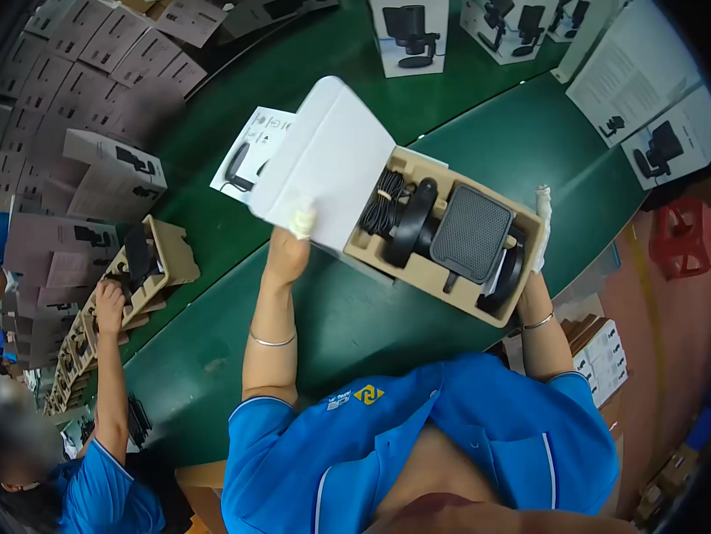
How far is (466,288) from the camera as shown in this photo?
11.64 inches

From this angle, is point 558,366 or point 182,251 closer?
point 558,366

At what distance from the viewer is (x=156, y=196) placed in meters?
0.506

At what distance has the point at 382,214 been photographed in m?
0.327

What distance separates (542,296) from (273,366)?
15.29 inches

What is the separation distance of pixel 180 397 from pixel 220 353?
19.2 centimetres

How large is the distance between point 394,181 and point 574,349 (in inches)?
39.63

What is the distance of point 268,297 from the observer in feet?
1.006

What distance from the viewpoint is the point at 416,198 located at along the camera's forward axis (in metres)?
0.326

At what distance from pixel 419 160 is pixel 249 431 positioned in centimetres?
37.3

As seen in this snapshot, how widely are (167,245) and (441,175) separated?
1.537ft

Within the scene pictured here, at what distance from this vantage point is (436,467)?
0.523 feet

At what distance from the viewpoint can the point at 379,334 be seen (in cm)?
41.3

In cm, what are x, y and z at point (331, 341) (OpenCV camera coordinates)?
(-3.8, 12.1, 43.0)

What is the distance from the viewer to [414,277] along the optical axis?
0.309m

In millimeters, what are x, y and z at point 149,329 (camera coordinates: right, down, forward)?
(-499, 152, 514)

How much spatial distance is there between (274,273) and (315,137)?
0.151 metres

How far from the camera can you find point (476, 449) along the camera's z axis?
15.2cm

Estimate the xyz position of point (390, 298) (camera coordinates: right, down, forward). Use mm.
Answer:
(53, 47, 412)
